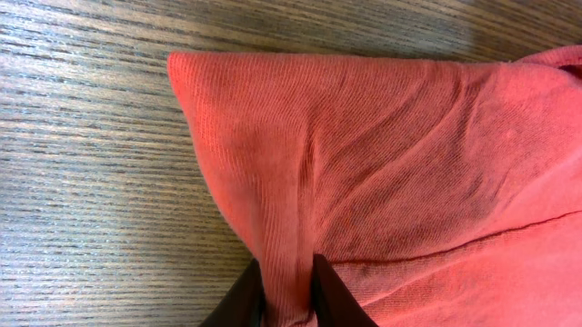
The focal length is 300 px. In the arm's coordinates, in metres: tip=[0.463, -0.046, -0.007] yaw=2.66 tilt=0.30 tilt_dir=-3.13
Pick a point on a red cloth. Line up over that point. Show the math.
Red cloth: at (393, 164)
Where the gripper would land: (288, 268)
Gap right in the image ≈ 0.033 m
Gap up in the image ≈ 0.033 m
Image right, in the arm's axes = (cos(yaw), sin(yaw)) = (cos(2.66), sin(2.66)) = (-0.886, 0.463)
Image up, in the arm's axes = (-sin(yaw), cos(yaw)) = (-0.463, -0.886)
Move = gap right · image right + gap up · image up = 0.033 · (-0.886, 0.463) + 0.033 · (-0.463, -0.886) = (-0.045, -0.014) m
Target = tip + move = (0.463, -0.046) + (-0.045, -0.014) = (0.418, -0.060) m
Distance to move = √((-0.045)² + (-0.014)²) = 0.047 m
Lined up before moving (within 0.02 m)? 0.047 ≥ 0.02, so no
